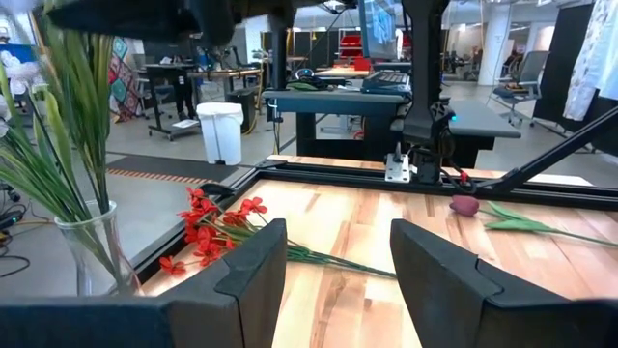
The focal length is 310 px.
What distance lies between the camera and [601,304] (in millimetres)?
37

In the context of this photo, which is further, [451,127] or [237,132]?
[237,132]

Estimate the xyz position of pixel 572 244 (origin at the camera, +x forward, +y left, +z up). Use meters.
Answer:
(0.462, -0.390, -0.101)

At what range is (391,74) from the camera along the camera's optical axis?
1159mm

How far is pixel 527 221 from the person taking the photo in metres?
0.504

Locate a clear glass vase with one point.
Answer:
[87,252]

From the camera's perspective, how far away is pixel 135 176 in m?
2.961

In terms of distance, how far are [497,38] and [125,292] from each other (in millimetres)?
5378

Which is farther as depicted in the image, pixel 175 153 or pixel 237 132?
pixel 175 153

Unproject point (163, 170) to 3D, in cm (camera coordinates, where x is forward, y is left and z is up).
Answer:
(309.3, 147.4, 6.0)

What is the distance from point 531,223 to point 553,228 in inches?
1.47

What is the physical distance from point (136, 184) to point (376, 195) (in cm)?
275.6

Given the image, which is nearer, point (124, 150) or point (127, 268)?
point (127, 268)

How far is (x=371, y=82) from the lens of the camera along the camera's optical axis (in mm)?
1041

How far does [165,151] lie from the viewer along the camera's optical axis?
366.3cm

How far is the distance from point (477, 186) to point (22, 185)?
25.60 inches

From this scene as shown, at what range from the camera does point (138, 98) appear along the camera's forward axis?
200.28 inches

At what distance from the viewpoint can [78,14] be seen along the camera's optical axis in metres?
0.218
